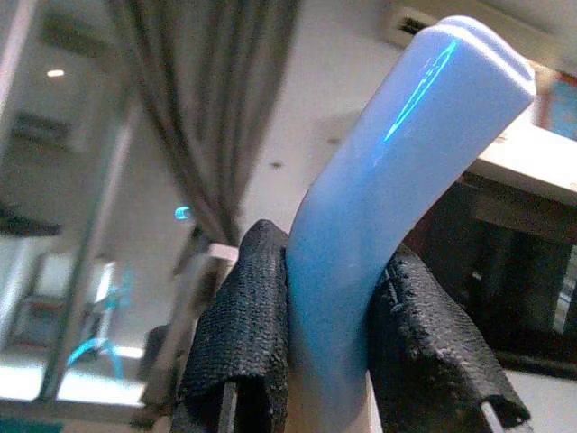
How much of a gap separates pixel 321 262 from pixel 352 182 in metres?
0.016

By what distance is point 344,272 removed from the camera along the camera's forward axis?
0.070 m

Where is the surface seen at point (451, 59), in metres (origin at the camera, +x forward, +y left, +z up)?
(0.065, -0.029, 0.028)

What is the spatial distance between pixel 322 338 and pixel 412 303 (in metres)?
0.021

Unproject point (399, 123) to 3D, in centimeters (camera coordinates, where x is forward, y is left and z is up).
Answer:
(6.7, -2.1, 1.7)

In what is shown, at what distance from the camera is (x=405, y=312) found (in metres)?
0.061

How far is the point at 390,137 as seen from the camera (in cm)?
6.7

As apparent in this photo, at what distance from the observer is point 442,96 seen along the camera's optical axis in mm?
66

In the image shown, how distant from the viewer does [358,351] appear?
0.245 feet

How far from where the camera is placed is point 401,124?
0.067m

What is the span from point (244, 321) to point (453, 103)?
53 mm

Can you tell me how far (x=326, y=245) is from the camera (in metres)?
0.071

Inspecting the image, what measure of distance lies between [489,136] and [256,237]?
0.051 m

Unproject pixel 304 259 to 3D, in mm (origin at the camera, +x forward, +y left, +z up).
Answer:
(72, -3, -9)

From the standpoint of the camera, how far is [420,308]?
6.1 cm

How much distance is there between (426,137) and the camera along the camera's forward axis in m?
0.067
